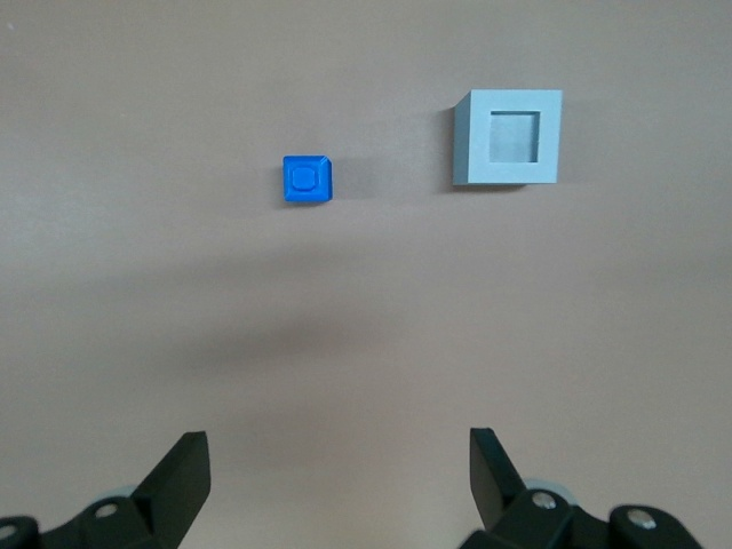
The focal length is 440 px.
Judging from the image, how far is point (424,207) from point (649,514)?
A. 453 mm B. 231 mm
A
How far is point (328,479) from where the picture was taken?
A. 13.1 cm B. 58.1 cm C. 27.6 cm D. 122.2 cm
B
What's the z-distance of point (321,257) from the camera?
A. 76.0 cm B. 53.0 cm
B
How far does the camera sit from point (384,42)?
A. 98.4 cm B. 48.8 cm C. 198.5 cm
B
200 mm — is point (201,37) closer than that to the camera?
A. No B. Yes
A
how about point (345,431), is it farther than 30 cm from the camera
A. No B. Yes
B
